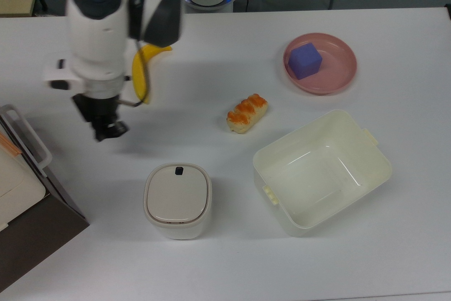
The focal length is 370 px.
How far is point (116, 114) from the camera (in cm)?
71.0
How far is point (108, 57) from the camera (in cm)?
56.1
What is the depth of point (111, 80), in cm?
60.8
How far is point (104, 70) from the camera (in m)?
0.584
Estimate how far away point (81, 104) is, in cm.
66.9
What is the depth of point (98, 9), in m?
0.507
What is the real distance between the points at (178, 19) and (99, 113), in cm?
22.1
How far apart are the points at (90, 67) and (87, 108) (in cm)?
11.4
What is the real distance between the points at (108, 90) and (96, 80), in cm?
3.2
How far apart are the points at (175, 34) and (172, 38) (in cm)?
0.9
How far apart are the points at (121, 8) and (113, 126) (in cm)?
26.0
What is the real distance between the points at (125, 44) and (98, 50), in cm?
4.8
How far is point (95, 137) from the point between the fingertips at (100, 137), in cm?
1.4
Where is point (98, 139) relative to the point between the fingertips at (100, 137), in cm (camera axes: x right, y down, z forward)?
0.1, 0.5, -1.4
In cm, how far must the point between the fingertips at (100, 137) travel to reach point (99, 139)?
1.6
